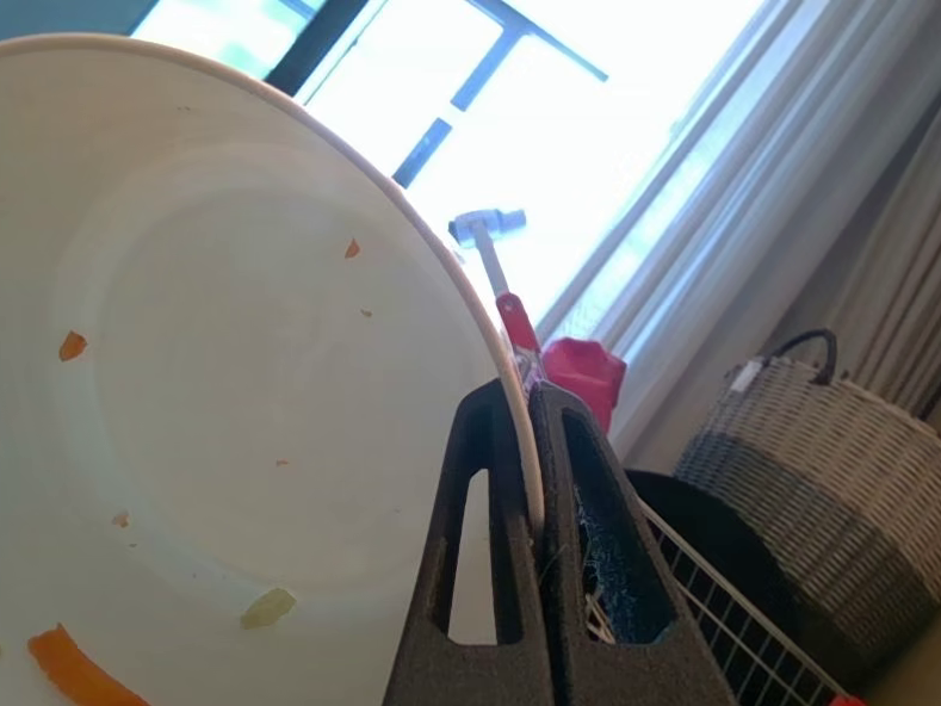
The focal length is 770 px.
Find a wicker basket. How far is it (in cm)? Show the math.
Pixel: (859, 493)
Edges: (726, 391), (939, 605)
Size in the image = √((939 − 726)² + (605 − 391)²) = 302 px
Physical size ≈ 37.0 cm
Depth = focal length × physical size ÷ size in the image = 770 × 37.0 ÷ 302 = 94.3 cm
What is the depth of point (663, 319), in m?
1.274
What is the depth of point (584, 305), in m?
1.302
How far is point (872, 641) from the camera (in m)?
0.936
